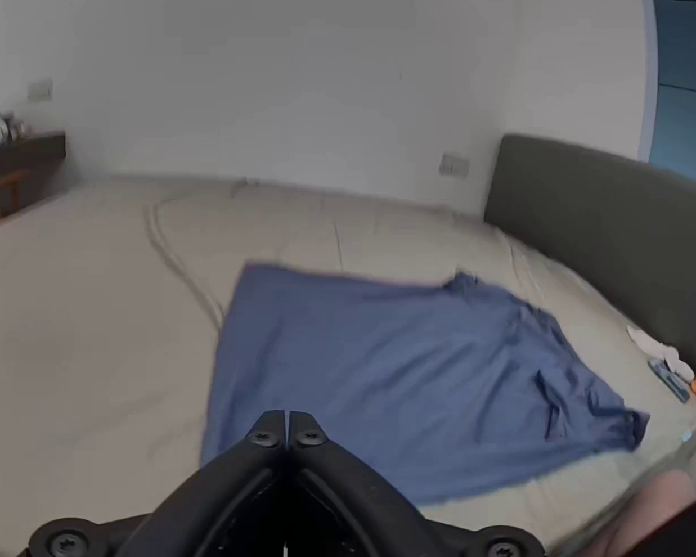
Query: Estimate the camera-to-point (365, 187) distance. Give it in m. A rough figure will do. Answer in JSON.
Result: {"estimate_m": 1.5}
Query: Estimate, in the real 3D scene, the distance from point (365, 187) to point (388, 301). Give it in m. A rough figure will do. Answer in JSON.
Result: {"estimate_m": 1.0}
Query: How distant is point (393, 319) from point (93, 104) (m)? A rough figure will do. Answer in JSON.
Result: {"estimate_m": 1.6}
